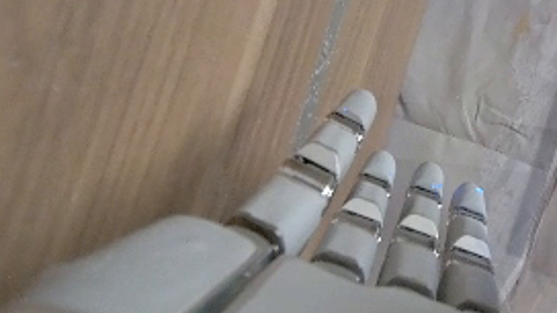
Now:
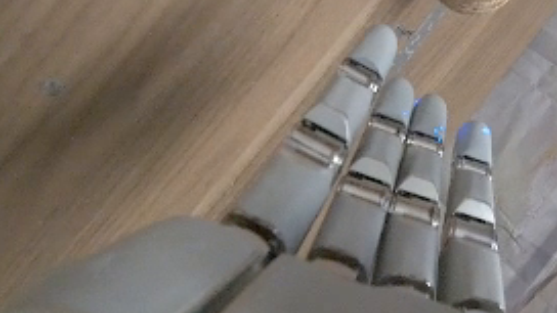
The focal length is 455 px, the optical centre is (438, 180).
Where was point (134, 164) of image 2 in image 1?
[73, 179]
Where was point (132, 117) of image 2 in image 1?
[36, 84]
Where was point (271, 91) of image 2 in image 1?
[234, 0]
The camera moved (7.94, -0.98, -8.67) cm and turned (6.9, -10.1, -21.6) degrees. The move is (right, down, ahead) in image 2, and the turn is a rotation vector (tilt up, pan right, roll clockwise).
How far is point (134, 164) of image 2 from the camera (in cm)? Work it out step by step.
Same point in image 1: (73, 179)
Lens distortion: small
Without the rotation = (73, 179) rotated by (-6.9, 10.1, 21.6) degrees = (203, 125)
Shift in x = 203 - 134 = 69 px
Pixels from centre = 203 - 438 = -235 px
Depth = (focal length * move right - pixels from centre * move ahead) / shift = (455 * 7.94 - (-235) * (-8.67)) / 69 = (3612.7 - 2037.45) / 69 = 1575.25 / 69 = 22.8 cm
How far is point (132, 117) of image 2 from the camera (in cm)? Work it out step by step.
Same point in image 1: (36, 84)
Lens distortion: small, but non-square pixels can throw off triangulation
Depth ~ 21.0 cm
